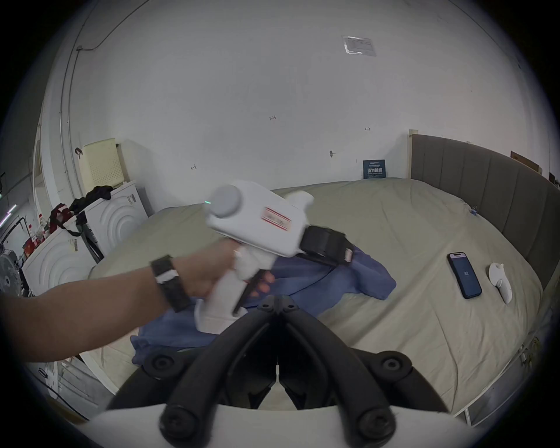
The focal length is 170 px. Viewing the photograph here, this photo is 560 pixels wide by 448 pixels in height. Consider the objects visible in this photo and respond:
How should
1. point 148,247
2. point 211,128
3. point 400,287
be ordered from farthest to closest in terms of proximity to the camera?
point 211,128
point 148,247
point 400,287

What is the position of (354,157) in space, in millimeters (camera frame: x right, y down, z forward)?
(494, -449, 978)

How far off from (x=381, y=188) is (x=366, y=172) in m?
0.297

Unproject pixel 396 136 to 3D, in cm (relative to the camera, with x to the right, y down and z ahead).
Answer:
(81.3, -61.0, 86.3)

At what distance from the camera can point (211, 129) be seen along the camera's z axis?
948 millimetres

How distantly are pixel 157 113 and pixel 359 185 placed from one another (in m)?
1.550

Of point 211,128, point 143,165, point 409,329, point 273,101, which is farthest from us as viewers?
point 143,165

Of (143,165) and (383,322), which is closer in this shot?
(383,322)

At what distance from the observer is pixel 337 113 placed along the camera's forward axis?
85.1cm

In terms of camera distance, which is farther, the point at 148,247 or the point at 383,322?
the point at 148,247

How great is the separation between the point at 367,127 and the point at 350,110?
0.158 meters

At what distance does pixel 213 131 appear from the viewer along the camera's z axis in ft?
3.129

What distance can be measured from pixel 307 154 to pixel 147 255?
105.5 centimetres

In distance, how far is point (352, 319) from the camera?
26.4cm

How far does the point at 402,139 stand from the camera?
2.829ft

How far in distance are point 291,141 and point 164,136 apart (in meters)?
0.977

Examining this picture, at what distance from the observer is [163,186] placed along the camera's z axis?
117.1cm

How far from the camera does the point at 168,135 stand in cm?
96.1

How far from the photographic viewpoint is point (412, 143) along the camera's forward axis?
2.551 ft

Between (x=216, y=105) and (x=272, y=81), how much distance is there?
15.68 inches

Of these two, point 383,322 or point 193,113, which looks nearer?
point 383,322

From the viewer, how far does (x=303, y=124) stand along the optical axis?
2.980 ft

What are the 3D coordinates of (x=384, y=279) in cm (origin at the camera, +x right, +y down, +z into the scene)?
(20.9, 11.0, 27.8)
